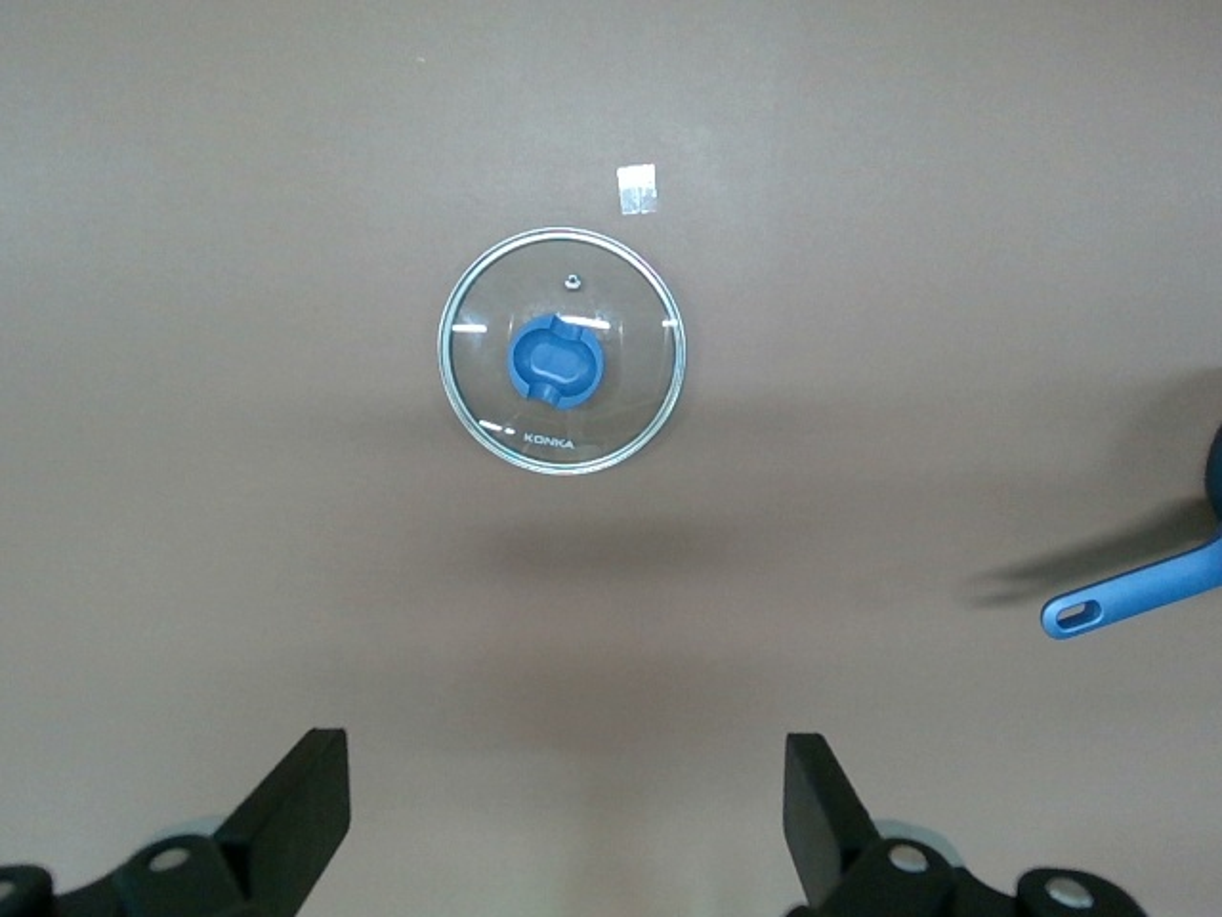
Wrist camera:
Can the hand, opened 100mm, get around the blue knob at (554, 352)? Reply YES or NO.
YES
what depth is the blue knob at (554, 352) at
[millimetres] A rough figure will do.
472mm
